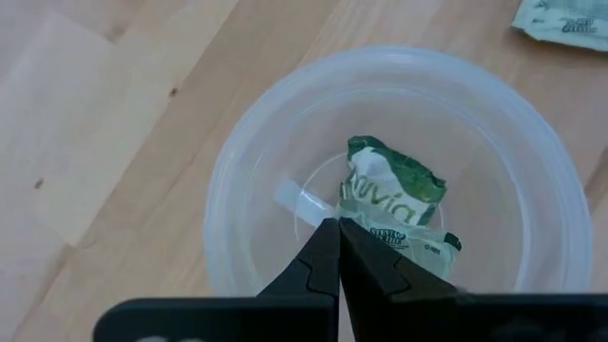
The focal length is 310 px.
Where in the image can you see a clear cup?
(286, 124)

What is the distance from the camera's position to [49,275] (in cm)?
15.0

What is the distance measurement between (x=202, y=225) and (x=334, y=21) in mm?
120

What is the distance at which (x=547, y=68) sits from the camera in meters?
0.141

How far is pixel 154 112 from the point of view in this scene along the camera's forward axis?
6.16 inches

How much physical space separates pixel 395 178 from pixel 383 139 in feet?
0.077

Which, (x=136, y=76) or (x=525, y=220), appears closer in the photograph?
(x=525, y=220)

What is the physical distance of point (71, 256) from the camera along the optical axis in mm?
151

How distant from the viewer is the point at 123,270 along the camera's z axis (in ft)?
0.482

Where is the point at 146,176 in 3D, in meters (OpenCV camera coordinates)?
(-0.080, 0.001, 0.152)

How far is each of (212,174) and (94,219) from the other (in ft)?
0.211

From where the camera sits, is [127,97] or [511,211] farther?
[127,97]

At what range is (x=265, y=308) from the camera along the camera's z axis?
35 mm

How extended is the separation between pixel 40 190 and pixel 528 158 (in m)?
0.235

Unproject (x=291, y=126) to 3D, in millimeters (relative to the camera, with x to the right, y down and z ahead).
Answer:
(-7, -23, 147)

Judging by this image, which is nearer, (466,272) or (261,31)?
(466,272)

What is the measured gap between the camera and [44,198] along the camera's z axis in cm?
15.6

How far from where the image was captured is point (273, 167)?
14.7cm
